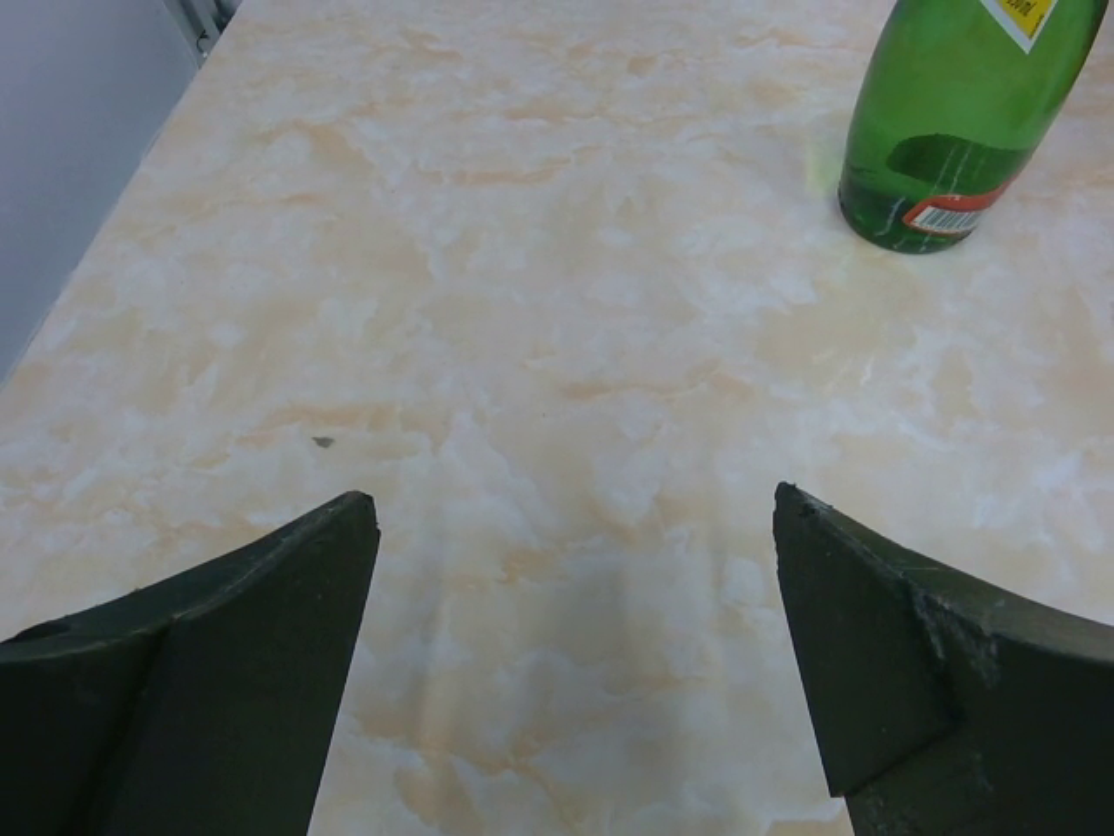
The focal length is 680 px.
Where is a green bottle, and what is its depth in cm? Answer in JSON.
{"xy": [968, 82], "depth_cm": 22.4}
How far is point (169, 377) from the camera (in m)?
0.280
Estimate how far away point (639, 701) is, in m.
0.204
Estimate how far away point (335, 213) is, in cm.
32.8
